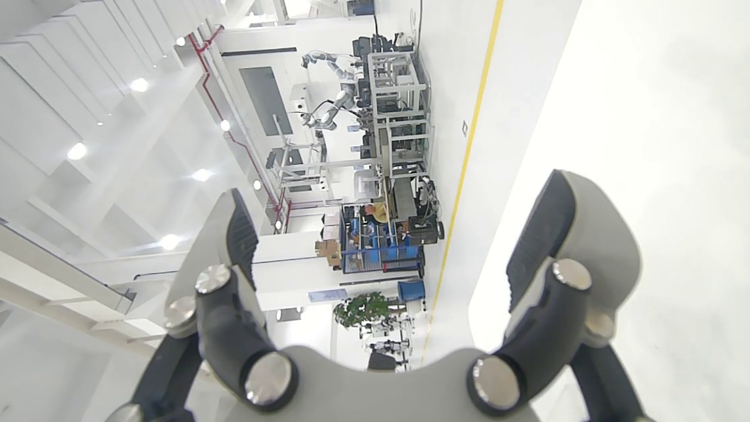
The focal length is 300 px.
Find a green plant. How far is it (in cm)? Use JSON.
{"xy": [369, 306], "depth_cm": 560.2}
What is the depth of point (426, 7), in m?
3.759
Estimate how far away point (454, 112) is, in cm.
312.1
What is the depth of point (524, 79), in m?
1.744
